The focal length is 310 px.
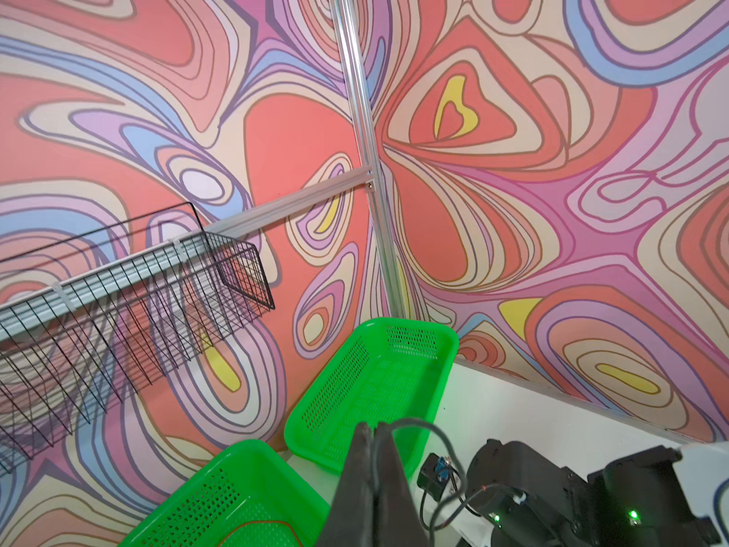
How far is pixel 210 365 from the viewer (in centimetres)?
55.0

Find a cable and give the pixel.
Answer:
(417,421)

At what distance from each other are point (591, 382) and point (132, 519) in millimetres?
846

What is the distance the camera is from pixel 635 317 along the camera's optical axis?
51.2cm

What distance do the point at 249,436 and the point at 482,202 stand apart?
0.638 m

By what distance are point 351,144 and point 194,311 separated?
467mm

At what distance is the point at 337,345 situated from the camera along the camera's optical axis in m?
0.767

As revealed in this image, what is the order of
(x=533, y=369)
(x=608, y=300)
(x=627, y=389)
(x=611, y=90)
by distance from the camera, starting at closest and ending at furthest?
(x=611, y=90), (x=608, y=300), (x=627, y=389), (x=533, y=369)

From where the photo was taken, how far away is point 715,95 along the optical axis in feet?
1.172

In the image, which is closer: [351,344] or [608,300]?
[608,300]

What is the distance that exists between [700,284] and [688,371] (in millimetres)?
153

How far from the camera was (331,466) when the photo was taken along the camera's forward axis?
1.624ft

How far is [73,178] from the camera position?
1.304 feet

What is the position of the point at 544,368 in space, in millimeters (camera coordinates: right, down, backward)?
(400, 196, -674)

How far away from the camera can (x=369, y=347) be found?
31.86 inches

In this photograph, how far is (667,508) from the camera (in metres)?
0.215

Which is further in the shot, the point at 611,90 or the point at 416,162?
the point at 416,162

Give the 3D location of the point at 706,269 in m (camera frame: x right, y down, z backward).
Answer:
(0.488, -0.006, -0.426)
